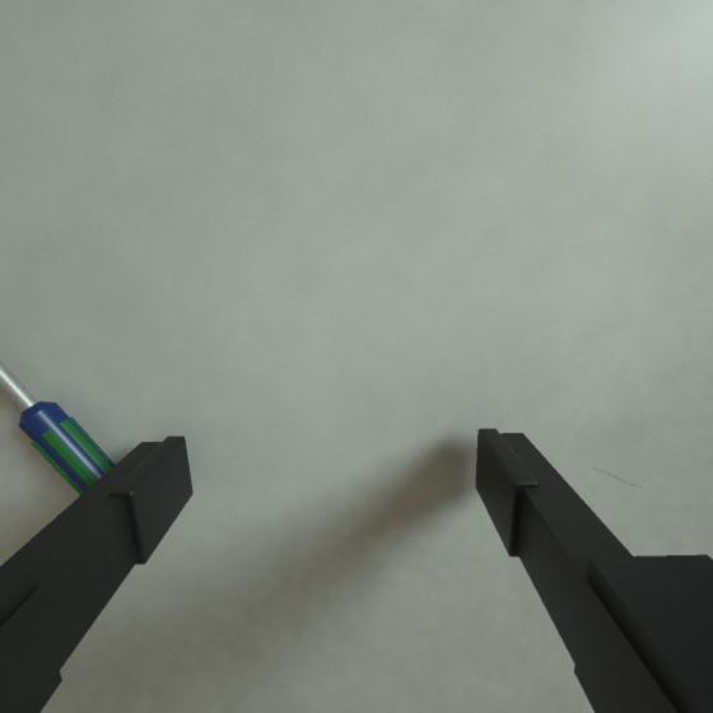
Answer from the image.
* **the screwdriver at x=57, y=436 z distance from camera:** 5.5 inches.
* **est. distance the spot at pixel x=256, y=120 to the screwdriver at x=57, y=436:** 4.9 inches.
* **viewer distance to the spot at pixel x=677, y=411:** 6.3 inches.
